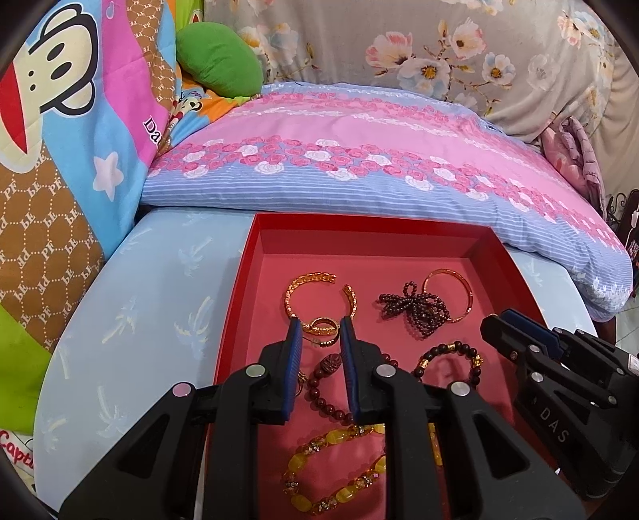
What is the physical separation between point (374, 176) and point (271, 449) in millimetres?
305

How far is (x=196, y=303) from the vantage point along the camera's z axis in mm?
196

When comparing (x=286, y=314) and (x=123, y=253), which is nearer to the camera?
(x=286, y=314)

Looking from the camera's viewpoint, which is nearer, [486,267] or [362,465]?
[362,465]

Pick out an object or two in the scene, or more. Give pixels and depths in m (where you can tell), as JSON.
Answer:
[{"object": "green cushion", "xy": [220, 64], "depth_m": 0.474}, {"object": "monkey-print blanket", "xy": [60, 140]}, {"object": "gold ring", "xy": [322, 330]}, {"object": "thin gold bangle", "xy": [465, 294]}, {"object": "yellow glass bead bracelet", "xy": [332, 472]}, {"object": "gold cuff bangle", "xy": [298, 296]}]

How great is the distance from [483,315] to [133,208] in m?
0.43

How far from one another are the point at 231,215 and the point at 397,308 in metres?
0.22

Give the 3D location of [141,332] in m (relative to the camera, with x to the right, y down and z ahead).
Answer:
(-0.158, 0.064, 0.168)

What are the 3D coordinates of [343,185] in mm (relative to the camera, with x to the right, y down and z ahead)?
(27, -85, 270)

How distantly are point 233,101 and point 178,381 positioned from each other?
2.163 feet

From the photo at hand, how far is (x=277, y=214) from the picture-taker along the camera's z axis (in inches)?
8.08

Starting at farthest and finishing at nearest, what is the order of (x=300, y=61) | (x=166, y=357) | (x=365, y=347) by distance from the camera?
(x=300, y=61), (x=166, y=357), (x=365, y=347)

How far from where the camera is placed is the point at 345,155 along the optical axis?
335 millimetres

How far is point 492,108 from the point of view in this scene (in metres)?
0.72

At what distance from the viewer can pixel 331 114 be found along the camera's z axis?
0.50 m

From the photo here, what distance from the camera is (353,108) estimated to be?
1.825 ft

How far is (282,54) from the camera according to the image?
2.257 ft

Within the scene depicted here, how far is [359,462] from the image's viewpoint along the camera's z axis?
4.56 inches
